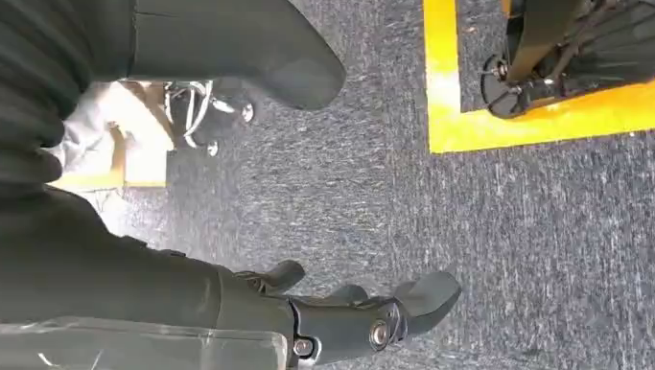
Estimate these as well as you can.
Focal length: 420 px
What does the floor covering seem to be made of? It seems to be made of grey carpet.
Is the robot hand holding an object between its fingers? No, it is empty.
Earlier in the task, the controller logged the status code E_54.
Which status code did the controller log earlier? E_54
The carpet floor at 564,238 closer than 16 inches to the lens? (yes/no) No
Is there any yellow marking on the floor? Yes, there is a yellow marking on the floor.
